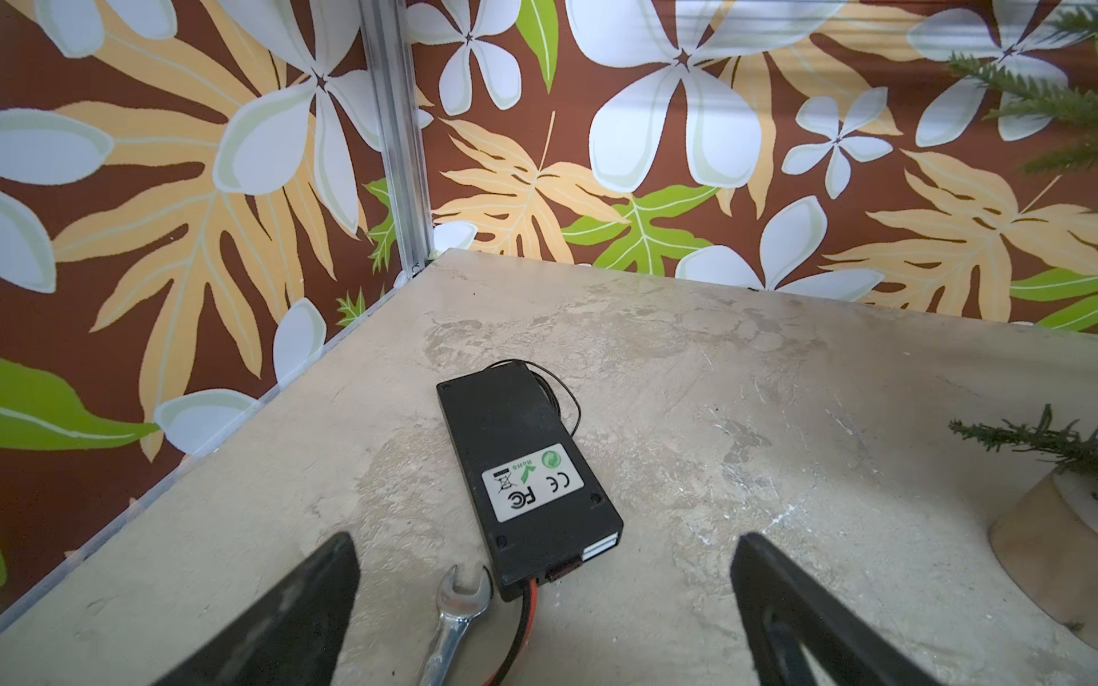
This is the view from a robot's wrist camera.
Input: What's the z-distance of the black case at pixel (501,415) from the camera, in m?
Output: 0.253 meters.
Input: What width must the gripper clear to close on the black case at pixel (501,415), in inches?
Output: 2.6 inches.
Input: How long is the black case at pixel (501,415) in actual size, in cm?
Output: 14.1 centimeters.
